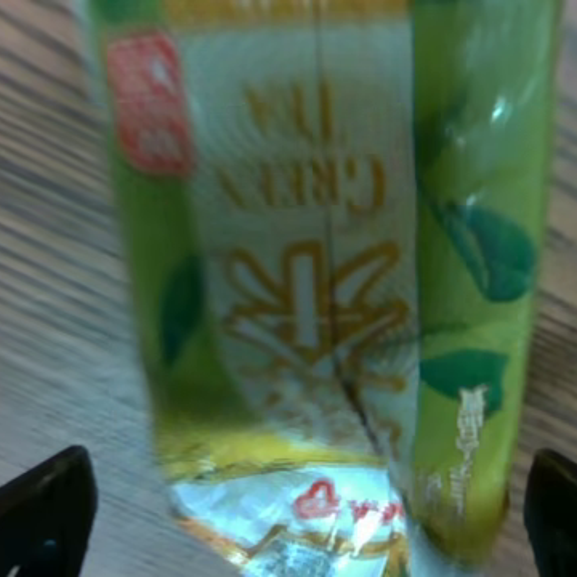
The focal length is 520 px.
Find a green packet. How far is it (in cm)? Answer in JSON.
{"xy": [332, 125], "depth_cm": 8.7}
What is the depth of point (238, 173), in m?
0.09
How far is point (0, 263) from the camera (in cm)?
10.7
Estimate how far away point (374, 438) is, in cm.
9.3
